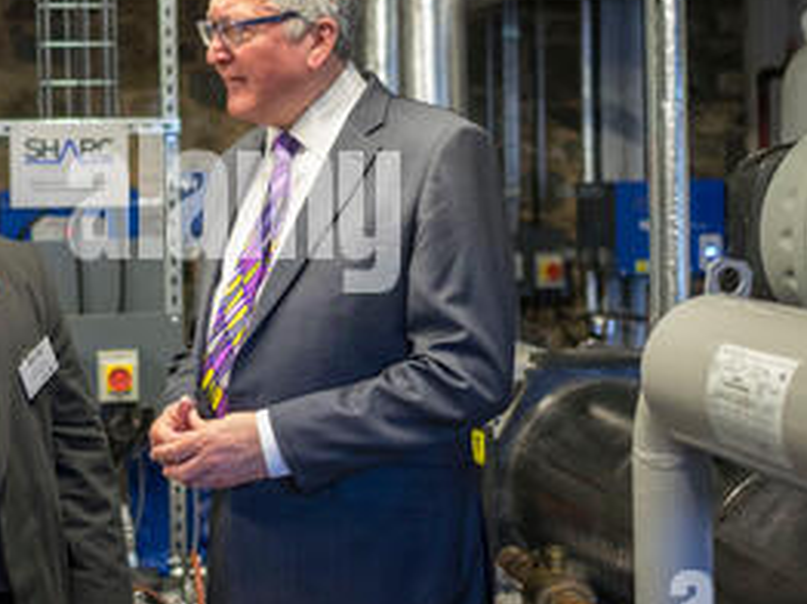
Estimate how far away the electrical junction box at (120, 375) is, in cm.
327.7
